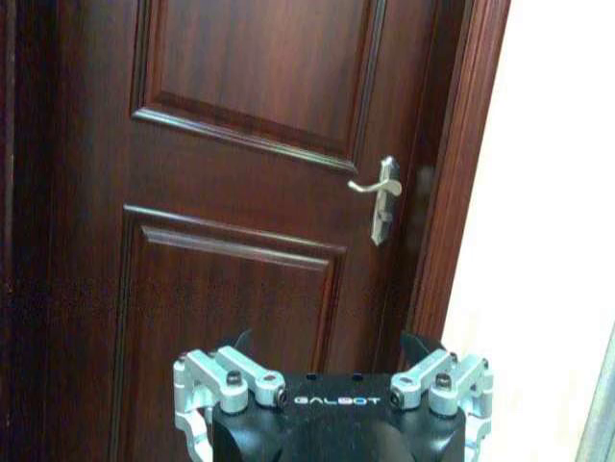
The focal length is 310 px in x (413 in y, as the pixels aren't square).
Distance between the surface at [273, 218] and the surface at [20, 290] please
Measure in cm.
Approx. 44.1 centimetres.
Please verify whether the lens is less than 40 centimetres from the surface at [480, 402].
Yes.
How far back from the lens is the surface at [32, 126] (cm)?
Approx. 50.8 centimetres.
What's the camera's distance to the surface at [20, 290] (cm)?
Approx. 52.7 centimetres.
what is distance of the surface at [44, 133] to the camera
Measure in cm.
Approx. 53.7 centimetres.
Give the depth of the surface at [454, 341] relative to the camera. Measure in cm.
Approx. 69.0 centimetres.
